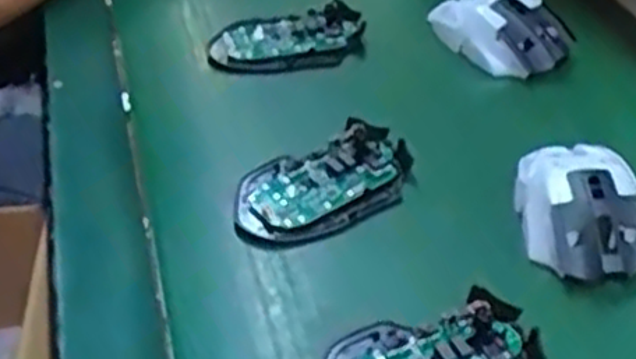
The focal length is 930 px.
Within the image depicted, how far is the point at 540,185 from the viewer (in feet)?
1.74

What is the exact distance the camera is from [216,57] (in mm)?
686

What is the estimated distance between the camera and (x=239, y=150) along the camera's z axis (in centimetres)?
63.3

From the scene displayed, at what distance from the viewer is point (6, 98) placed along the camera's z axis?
0.90 m

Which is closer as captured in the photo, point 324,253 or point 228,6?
point 324,253

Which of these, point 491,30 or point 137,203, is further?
point 491,30

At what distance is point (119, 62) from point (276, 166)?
191 mm

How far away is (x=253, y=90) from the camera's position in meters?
0.67

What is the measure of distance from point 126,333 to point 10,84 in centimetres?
52.7

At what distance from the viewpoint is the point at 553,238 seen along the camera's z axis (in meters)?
0.51

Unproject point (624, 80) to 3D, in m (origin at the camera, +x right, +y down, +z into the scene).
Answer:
(0.213, -0.069, 0.639)

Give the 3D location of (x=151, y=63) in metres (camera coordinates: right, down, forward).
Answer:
(-0.122, -0.085, 0.679)

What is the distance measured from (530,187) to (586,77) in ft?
0.47

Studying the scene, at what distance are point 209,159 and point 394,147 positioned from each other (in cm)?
12.6

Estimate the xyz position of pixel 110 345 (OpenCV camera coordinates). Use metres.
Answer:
(-0.107, 0.086, 0.485)

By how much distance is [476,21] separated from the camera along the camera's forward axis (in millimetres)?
665

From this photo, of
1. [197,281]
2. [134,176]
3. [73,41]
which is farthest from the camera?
[73,41]

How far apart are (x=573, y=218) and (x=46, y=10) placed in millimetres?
482

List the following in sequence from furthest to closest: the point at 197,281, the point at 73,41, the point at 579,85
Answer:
the point at 73,41 → the point at 579,85 → the point at 197,281

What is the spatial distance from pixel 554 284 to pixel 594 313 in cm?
2.6

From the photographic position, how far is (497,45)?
65.6 cm

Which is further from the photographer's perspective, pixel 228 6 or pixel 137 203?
pixel 228 6

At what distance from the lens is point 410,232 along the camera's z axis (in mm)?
612
